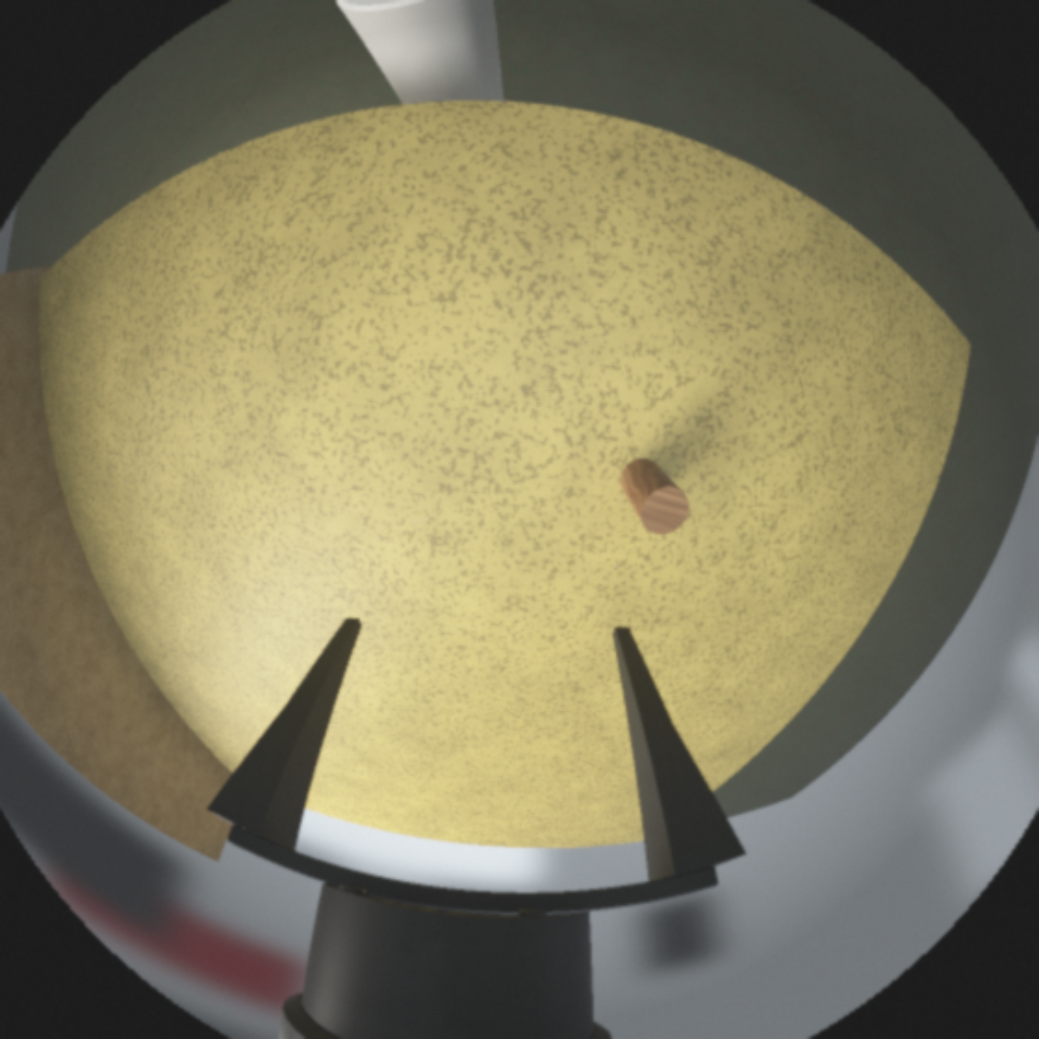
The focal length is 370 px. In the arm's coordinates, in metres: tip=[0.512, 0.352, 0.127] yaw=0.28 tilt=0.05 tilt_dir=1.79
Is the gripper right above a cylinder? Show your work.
Cylinder: pixel (654, 496)
Going straight down, the gripper lands at: (496, 528)
Offset right in the picture ≈ 0.070 m
Offset up in the picture ≈ 0.038 m
Picture right, in the arm's axes = (cos(yaw), sin(yaw)) = (cos(0.28), sin(0.28)) = (0.961, 0.276)
Picture up, in the arm's axes = (-sin(yaw), cos(yaw)) = (-0.276, 0.961)
Move = offset right × picture right + offset up × picture up = 0.070 × (0.961, 0.276) + 0.038 × (-0.276, 0.961) = (0.057, 0.056) m
New position = tip + move = (0.512, 0.352) + (0.057, 0.056) = (0.569, 0.408) m
Length of the move = √(0.057² + 0.056²) = 0.080 m
Lined up (within 0.02 m)? 0.080 ≥ 0.02, so no
